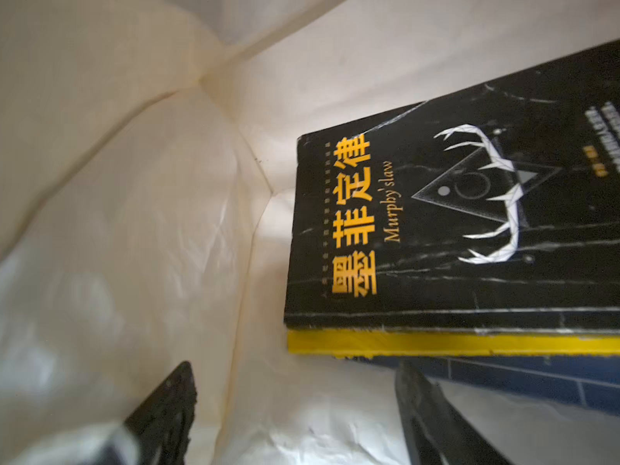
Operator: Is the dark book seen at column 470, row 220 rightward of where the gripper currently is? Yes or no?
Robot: yes
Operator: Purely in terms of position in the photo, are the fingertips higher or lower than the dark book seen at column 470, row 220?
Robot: lower
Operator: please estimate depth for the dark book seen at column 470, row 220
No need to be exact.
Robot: about 5 inches
